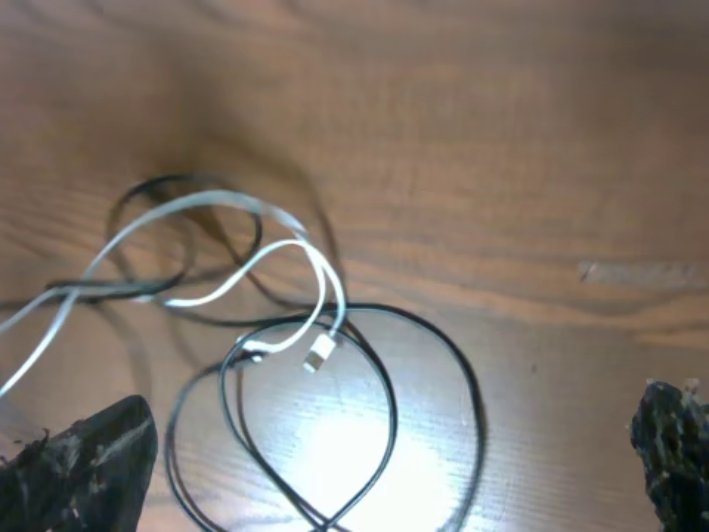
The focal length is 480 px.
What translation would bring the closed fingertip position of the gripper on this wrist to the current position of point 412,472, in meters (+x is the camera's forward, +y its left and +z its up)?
(0.271, -0.040, -0.124)

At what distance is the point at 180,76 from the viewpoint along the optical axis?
42.8 cm

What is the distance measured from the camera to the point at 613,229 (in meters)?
0.330

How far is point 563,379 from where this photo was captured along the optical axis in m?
0.338

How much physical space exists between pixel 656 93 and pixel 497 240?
151 mm

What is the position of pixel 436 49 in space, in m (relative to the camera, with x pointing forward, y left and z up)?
(0.367, -0.064, 0.168)

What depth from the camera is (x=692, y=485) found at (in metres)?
0.076

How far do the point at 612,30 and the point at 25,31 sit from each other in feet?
1.721

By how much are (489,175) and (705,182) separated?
0.147 meters

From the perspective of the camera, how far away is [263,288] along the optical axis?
403 millimetres

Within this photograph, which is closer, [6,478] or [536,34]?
[6,478]

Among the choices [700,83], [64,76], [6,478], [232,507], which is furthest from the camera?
[64,76]

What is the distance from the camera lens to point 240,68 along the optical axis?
1.354 ft

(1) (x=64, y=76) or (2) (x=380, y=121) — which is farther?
(1) (x=64, y=76)

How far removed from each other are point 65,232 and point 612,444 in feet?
1.621

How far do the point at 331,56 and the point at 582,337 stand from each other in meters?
0.293

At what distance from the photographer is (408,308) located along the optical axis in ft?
1.213

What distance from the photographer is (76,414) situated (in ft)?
1.480

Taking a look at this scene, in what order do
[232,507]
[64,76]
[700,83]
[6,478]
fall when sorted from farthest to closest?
[64,76]
[232,507]
[700,83]
[6,478]

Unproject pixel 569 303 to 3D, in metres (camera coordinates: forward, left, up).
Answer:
(0.337, -0.156, -0.027)

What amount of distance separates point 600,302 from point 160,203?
369mm

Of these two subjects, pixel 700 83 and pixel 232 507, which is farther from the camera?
pixel 232 507

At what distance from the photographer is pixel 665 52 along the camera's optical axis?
323mm

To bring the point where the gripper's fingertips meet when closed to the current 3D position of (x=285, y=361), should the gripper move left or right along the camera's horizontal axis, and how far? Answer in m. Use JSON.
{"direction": "left", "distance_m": 0.061}

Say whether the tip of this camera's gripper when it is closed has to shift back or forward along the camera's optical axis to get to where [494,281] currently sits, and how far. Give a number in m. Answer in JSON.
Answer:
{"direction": "forward", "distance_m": 0.258}

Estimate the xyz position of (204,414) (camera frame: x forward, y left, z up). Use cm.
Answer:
(41.6, 12.7, -12.6)

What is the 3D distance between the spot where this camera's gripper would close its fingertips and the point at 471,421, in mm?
285
